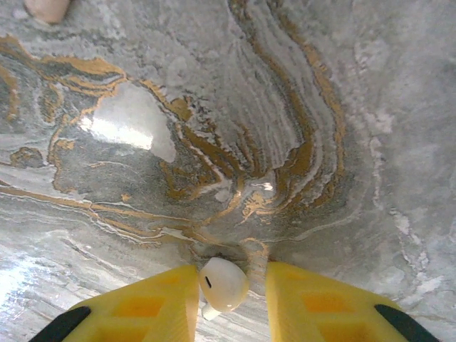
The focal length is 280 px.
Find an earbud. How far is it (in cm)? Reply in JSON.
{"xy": [224, 283], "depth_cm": 8.7}
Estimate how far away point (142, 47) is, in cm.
5.7
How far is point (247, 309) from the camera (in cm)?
10.7
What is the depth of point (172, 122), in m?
0.07
